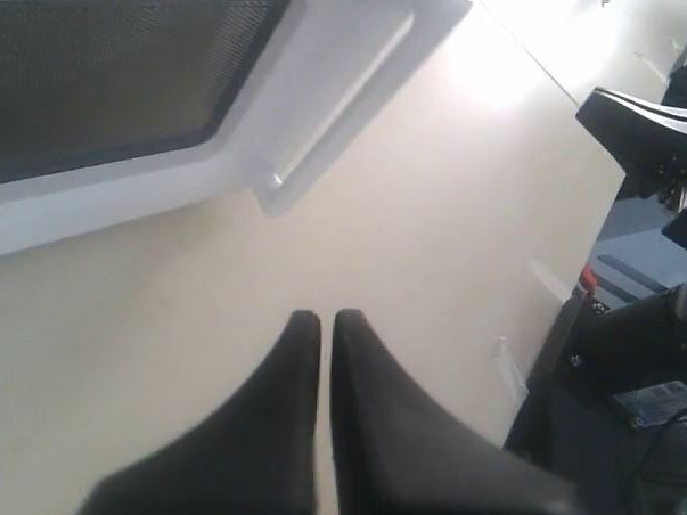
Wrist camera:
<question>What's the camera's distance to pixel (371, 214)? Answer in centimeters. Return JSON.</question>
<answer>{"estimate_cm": 47.6}</answer>
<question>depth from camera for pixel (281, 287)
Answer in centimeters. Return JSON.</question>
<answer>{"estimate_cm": 40.5}</answer>
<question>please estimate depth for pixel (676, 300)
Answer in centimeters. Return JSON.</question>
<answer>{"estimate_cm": 44.6}</answer>
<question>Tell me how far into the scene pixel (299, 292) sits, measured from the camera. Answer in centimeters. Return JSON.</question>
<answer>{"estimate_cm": 41.0}</answer>
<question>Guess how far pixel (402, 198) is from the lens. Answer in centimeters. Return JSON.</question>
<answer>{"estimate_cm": 50.2}</answer>
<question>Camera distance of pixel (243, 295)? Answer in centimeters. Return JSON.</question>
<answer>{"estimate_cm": 38.9}</answer>
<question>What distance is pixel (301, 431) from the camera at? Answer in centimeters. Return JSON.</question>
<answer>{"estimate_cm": 7.6}</answer>
